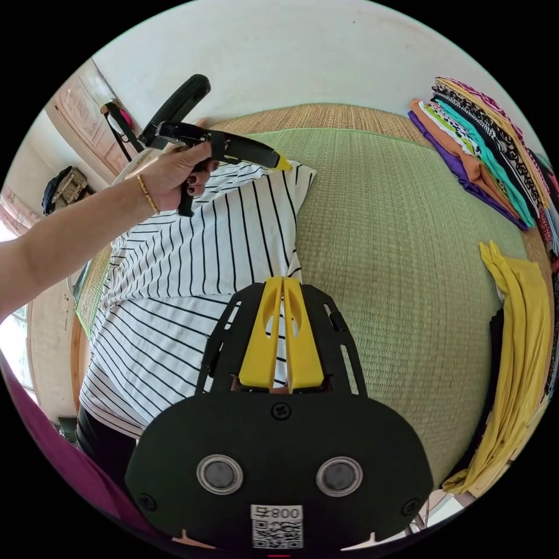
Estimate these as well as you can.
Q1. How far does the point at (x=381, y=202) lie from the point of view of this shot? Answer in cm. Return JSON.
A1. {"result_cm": 22.4}

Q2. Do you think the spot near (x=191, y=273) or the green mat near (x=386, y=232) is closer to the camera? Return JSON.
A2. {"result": "green mat"}

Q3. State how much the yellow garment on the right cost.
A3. The photo doesn't show what the yellow garment cost, so I can't tell.

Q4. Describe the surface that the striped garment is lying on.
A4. A green woven mat

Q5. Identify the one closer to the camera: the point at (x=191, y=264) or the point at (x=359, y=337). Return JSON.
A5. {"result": "point at (x=359, y=337)"}

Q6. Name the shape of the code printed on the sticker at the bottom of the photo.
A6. Square

